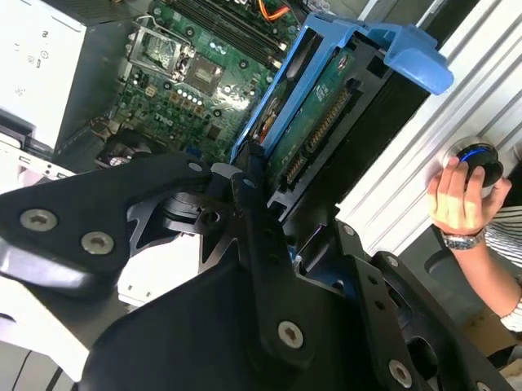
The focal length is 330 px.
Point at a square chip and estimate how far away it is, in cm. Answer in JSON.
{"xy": [205, 73], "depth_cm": 42.0}
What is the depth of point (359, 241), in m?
0.12
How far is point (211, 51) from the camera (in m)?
0.41
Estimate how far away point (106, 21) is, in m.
0.30
